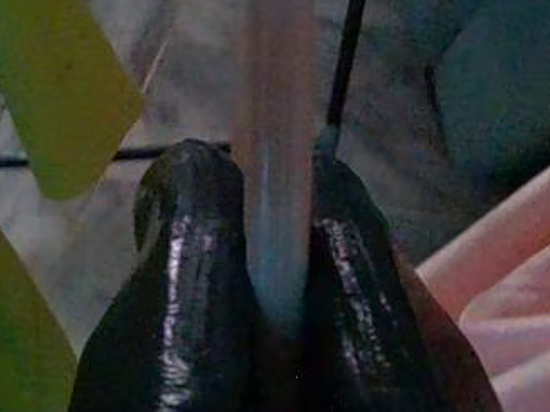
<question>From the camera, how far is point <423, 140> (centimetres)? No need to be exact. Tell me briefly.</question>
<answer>The camera is 95 centimetres from point <423, 140>.</answer>
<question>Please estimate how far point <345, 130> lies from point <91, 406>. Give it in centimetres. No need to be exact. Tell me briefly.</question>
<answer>Around 89 centimetres, point to point.</answer>
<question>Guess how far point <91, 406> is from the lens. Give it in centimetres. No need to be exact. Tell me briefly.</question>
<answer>I'd say 6 centimetres.</answer>
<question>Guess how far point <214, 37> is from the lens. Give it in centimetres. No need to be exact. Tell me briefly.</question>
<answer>Estimated at 95 centimetres.</answer>
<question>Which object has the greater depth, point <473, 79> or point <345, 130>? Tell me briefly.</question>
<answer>Point <345, 130> is more distant.</answer>
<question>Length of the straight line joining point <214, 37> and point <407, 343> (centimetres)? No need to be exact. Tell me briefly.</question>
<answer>Best guess: 93 centimetres.</answer>
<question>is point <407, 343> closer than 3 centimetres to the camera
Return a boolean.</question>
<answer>false</answer>
